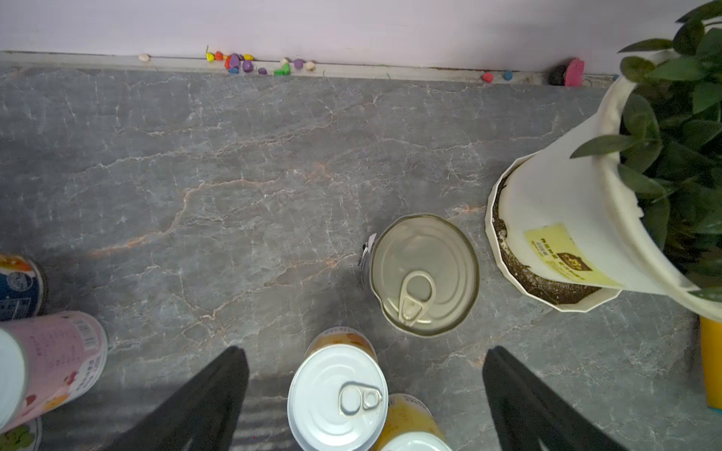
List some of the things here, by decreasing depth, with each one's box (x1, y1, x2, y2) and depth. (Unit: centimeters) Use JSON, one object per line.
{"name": "yellow can", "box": [304, 327, 378, 363], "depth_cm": 22.3}
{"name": "yellow object", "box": [524, 224, 620, 288], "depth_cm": 21.4}
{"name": "yellow object", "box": [370, 393, 443, 451], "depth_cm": 21.0}
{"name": "yellow can", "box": [371, 393, 451, 451], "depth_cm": 19.5}
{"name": "white flower pot", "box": [498, 77, 722, 321], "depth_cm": 19.3}
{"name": "white-lidded tin can", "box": [287, 327, 388, 451], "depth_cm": 18.8}

